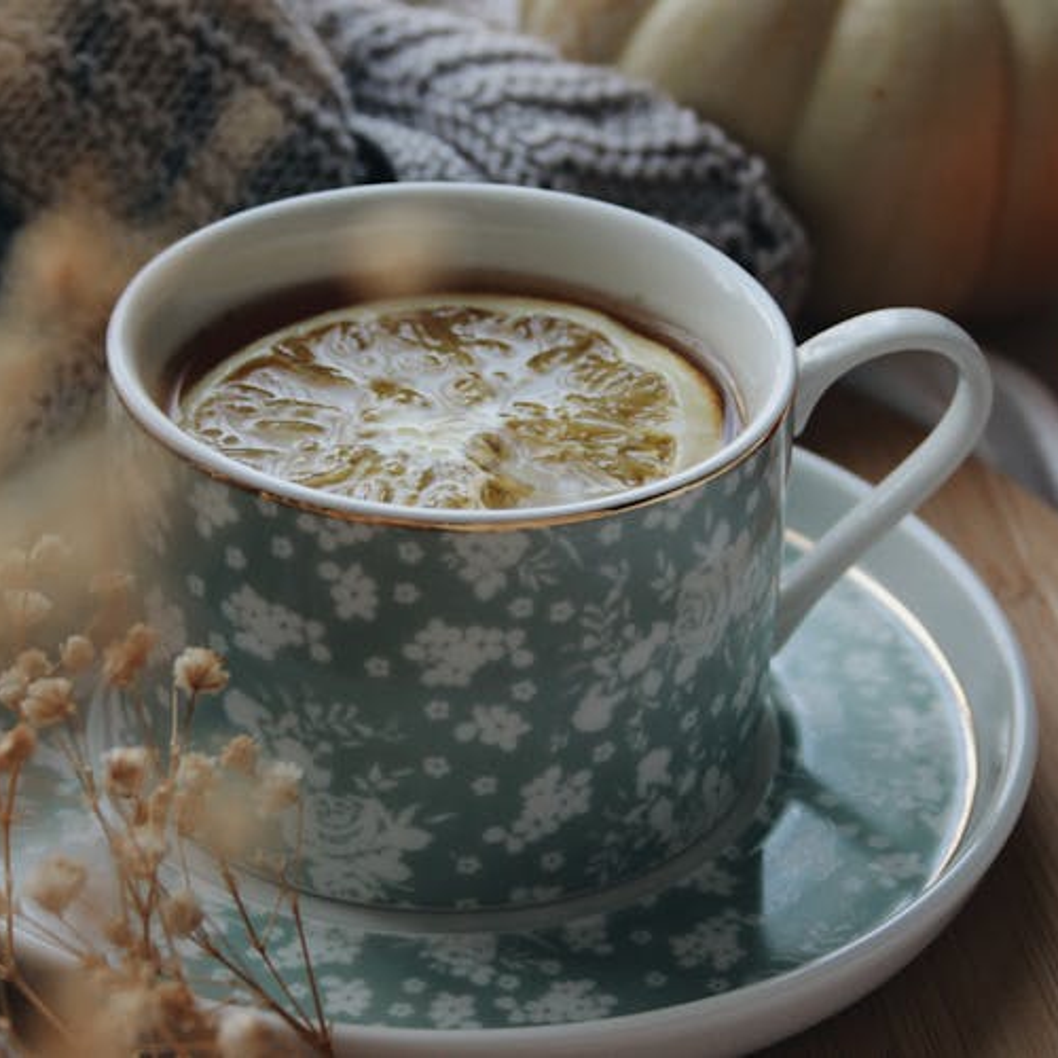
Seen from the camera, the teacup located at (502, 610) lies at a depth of 335 millimetres.
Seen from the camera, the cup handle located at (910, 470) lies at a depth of 382 millimetres.
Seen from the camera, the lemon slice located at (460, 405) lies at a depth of 369 millimetres.
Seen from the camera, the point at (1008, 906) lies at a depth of 370 millimetres.
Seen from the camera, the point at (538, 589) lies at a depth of 335 millimetres.
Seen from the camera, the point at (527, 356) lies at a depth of 382 millimetres.
